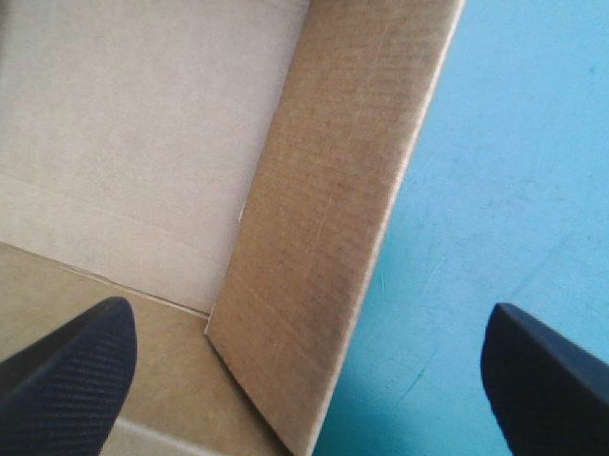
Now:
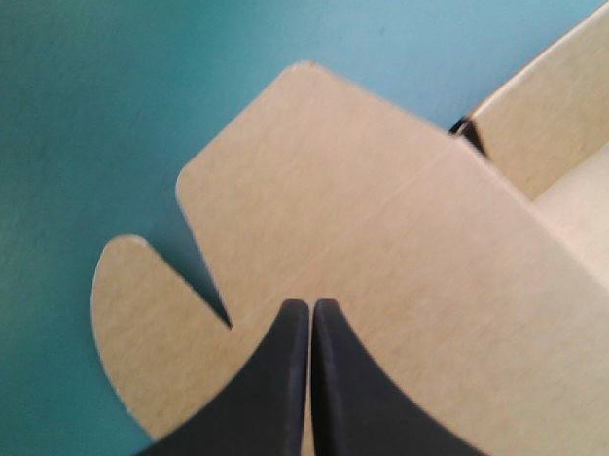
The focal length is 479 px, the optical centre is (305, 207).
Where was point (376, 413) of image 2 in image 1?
on the gripper
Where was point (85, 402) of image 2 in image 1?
out of view
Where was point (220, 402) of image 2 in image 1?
on the gripper
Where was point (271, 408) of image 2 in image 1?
on the gripper
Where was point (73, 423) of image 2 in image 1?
out of view
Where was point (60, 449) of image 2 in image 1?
out of view
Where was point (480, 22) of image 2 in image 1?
out of view
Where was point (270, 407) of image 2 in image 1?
on the gripper
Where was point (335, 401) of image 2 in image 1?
on the gripper
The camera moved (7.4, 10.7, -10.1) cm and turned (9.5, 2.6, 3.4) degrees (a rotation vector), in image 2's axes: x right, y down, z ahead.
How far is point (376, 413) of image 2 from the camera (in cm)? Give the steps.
In image 1: it moves with the camera, so can't triangulate
Depth ~ 7.2 cm
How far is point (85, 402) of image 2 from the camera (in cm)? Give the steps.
In image 1: out of view, so can't triangulate
Depth ~ 33.3 cm
